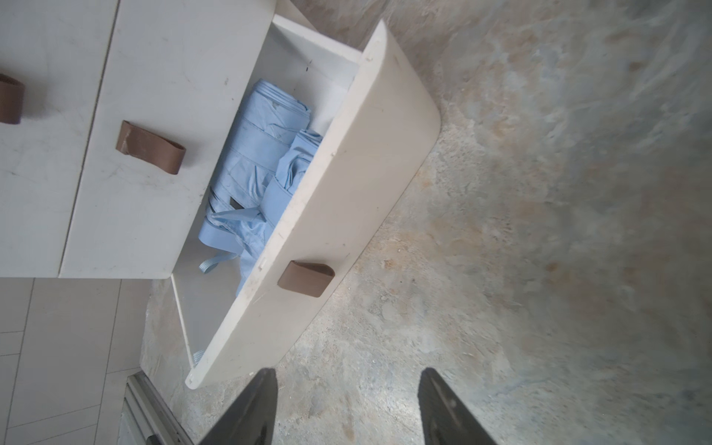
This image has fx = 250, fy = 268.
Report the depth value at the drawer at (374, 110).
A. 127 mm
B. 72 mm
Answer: A
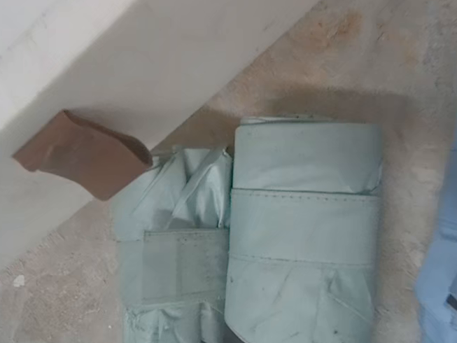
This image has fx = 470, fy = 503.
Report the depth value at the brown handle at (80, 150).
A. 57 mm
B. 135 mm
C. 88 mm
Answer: B
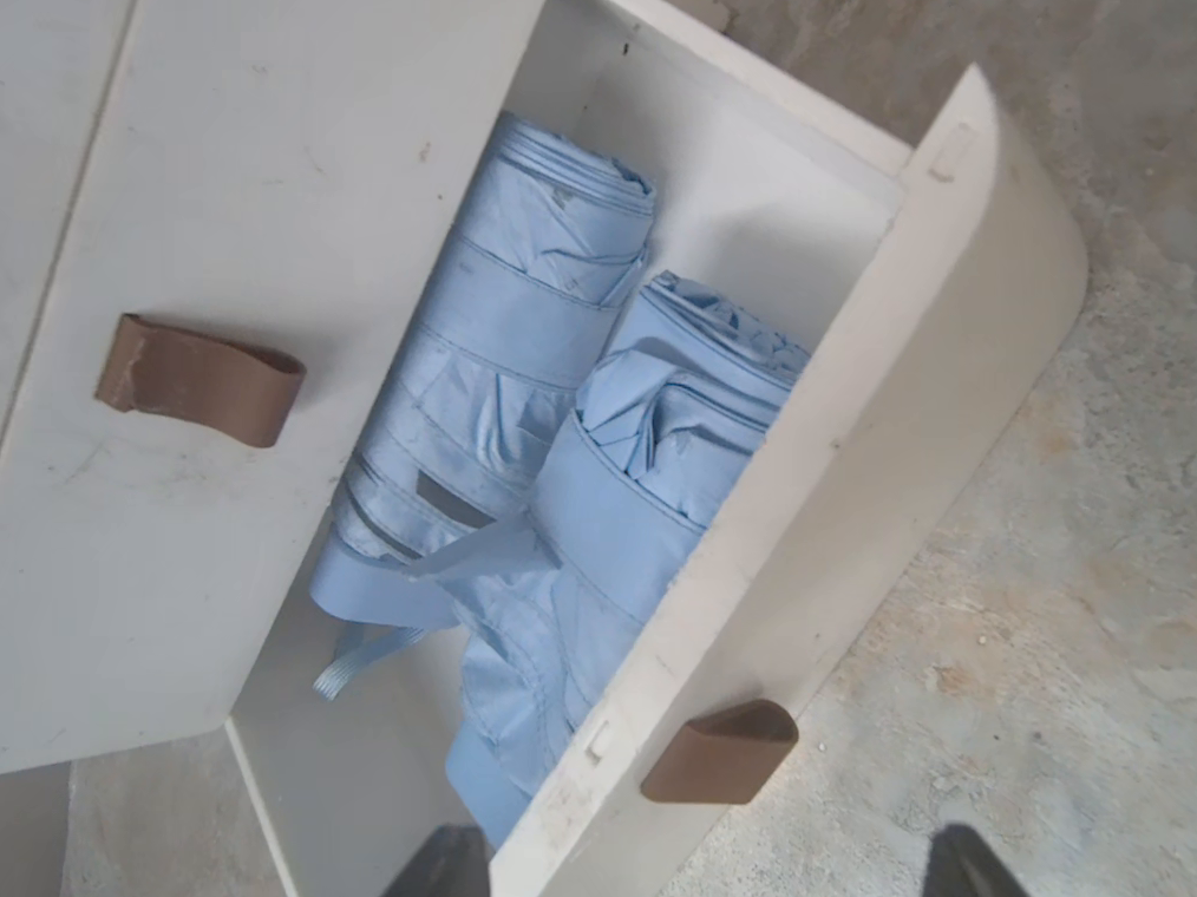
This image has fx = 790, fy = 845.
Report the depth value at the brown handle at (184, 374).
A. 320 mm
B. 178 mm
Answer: B
